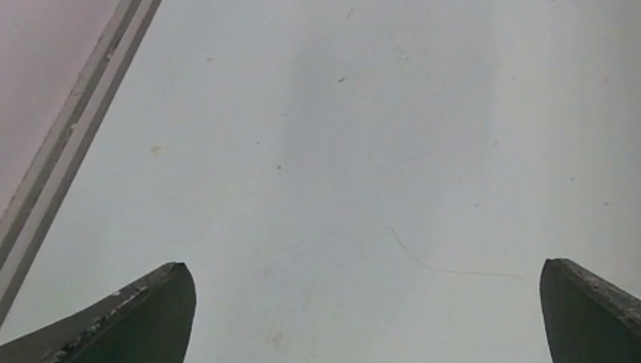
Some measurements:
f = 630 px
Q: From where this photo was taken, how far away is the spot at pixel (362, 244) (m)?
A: 0.418 m
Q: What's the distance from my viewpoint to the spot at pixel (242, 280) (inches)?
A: 16.1 in
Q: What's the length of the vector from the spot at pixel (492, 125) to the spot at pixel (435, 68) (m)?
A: 0.069 m
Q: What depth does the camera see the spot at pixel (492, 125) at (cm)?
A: 46.6 cm
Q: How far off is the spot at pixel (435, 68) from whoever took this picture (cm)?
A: 49.9 cm
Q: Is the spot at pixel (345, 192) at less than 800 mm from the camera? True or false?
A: true
